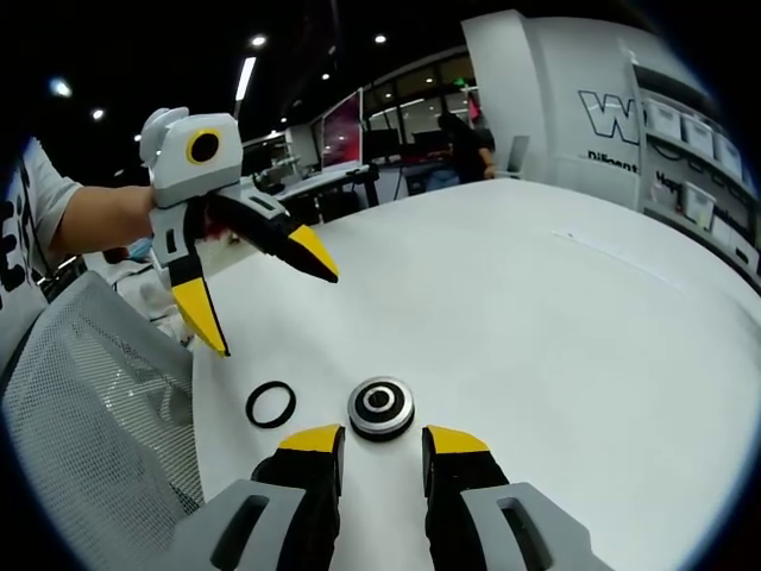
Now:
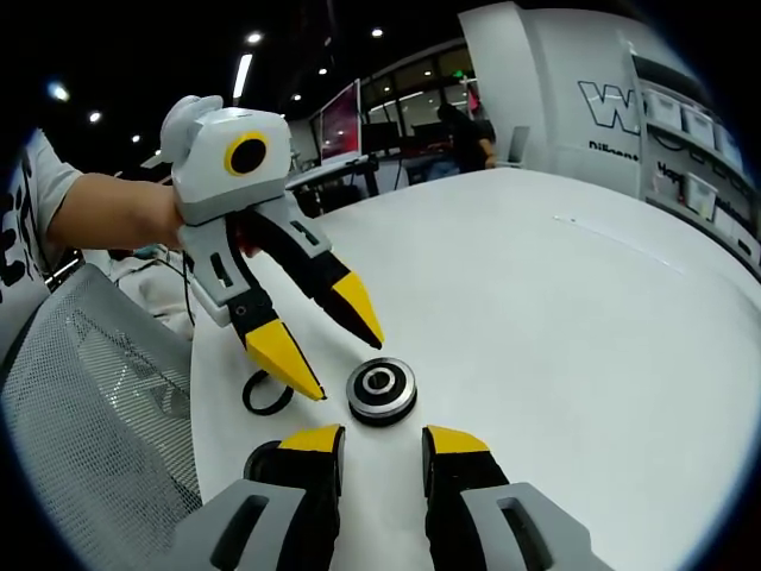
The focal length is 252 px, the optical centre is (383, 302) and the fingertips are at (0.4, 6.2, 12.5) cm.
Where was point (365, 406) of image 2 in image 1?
[366, 423]
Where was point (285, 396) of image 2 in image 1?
[288, 411]
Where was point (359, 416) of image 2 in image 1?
[360, 432]
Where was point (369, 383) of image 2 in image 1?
[369, 401]
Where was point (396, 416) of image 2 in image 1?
[395, 432]
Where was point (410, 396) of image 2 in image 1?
[409, 414]
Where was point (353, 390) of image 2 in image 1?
[354, 408]
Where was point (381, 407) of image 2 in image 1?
[380, 424]
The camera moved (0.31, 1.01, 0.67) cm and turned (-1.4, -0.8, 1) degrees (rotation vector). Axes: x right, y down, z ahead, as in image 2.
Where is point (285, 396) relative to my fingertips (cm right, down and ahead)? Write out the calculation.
Same point in image 1: (288, 411)
Lens distortion: too large to triangulate
Depth ≈ 16.4 cm
Right of the camera ≈ -7.1 cm
Down from the camera ≈ 6.8 cm
Offset = (right, down, depth) - fingertips = (-7.1, 6.8, 16.4) - (0.4, 6.2, 12.5) = (-7.5, 0.6, 3.9) cm
Is that point where the fingertips would close? no
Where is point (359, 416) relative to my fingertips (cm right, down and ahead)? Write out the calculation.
Same point in image 1: (360, 432)
Lens distortion: small
Corrected for the turn = (360, 432) rotated by (1.4, 0.8, -1) degrees = (366, 425)
Disparity in y = 425 - 416 = 9 px, too small to triangulate
Depth ≈ 14.0 cm
Right of the camera ≈ -1.4 cm
Down from the camera ≈ 6.8 cm
Offset = (right, down, depth) - fingertips = (-1.4, 6.8, 14.0) - (0.4, 6.2, 12.5) = (-1.8, 0.6, 1.5) cm
Is that point where the fingertips would close? maybe
